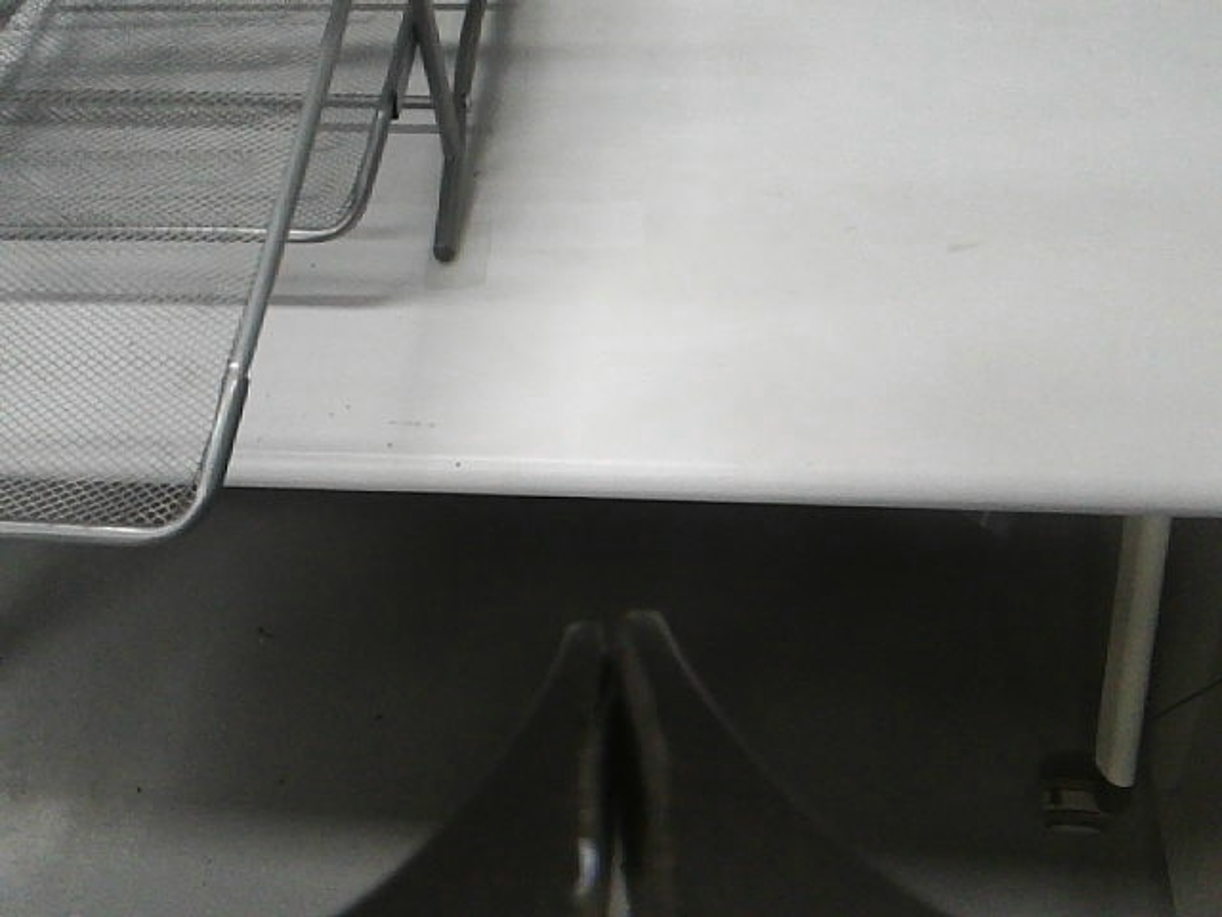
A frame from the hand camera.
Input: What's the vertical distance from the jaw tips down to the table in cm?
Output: I'd estimate 23.2 cm.
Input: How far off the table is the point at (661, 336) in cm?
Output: It's 0.0 cm up.
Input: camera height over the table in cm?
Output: The camera is at 34.9 cm.
